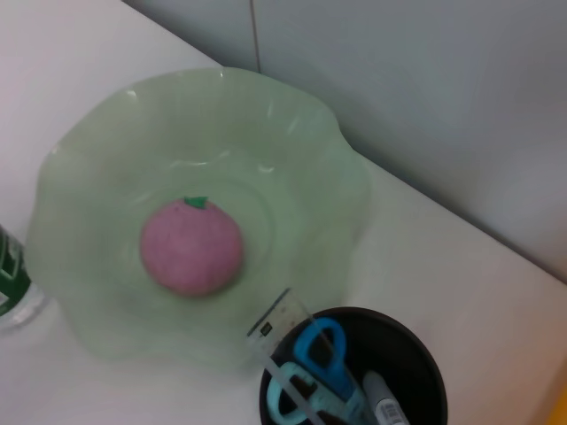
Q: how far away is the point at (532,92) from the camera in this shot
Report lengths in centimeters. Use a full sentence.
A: The distance between the lens and the point at (532,92) is 28.8 centimeters.
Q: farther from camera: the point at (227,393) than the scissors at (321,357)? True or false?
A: true
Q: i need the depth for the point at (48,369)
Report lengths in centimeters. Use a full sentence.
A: The camera is separated from the point at (48,369) by 34.9 centimeters.
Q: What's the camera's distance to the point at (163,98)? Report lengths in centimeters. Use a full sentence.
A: In this image, the depth of the point at (163,98) is roughly 38.7 centimeters.
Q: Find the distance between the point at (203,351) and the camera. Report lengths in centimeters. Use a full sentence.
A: Relative to the camera, the point at (203,351) sits at a depth of 35.2 centimeters.
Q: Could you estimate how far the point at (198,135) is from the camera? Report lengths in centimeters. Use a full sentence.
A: The distance between the lens and the point at (198,135) is 40.6 centimeters.
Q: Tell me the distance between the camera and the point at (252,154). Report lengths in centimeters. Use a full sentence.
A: Seen from the camera, the point at (252,154) lies at a depth of 41.0 centimeters.
